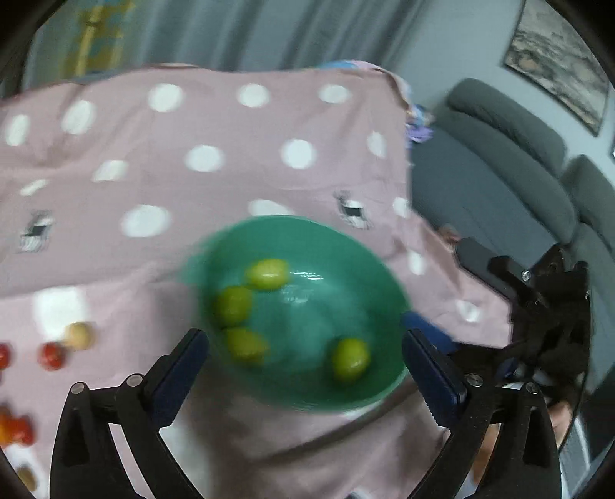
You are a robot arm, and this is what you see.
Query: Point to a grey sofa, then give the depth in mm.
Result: <500, 173>, 539 mm
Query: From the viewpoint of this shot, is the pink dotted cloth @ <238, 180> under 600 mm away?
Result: yes
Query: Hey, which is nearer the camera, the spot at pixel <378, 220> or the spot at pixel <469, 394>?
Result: the spot at pixel <469, 394>
